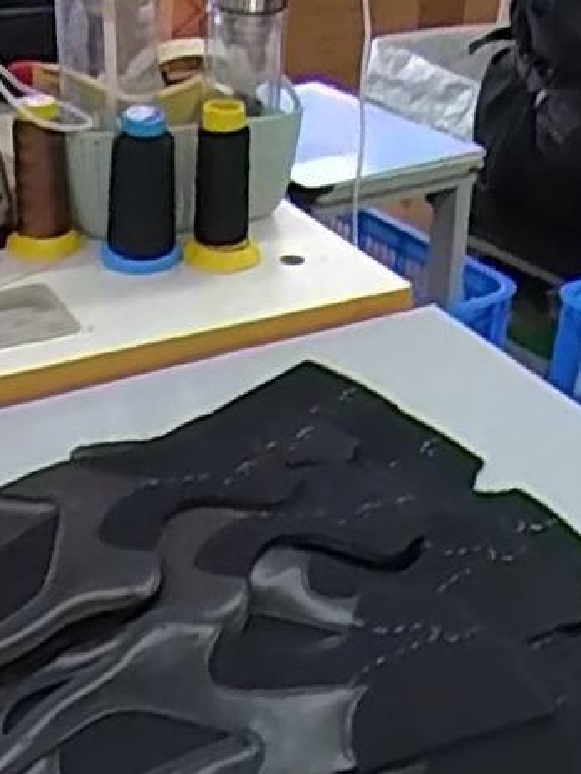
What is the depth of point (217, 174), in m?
0.80
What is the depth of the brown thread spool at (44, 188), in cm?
85.2
